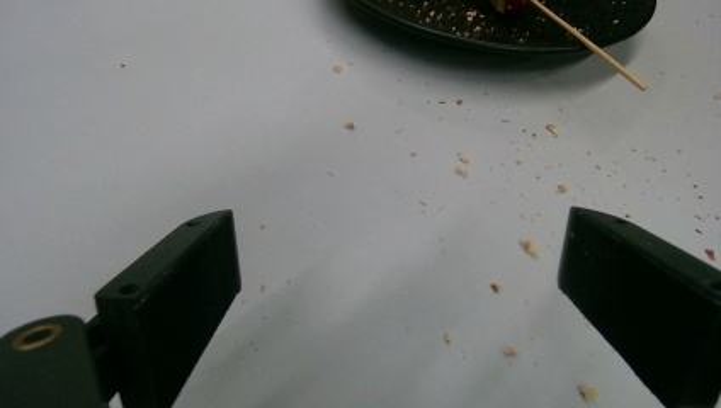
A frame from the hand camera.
For the dark plate at pixel x=510, y=26 versus the spot at x=446, y=41, closer to the camera is the spot at x=446, y=41.
Measured from the camera, the farther of the spot at x=267, y=118 and the spot at x=662, y=55 is the spot at x=662, y=55.
The depth of the spot at x=502, y=388 is one hundred eleven millimetres.
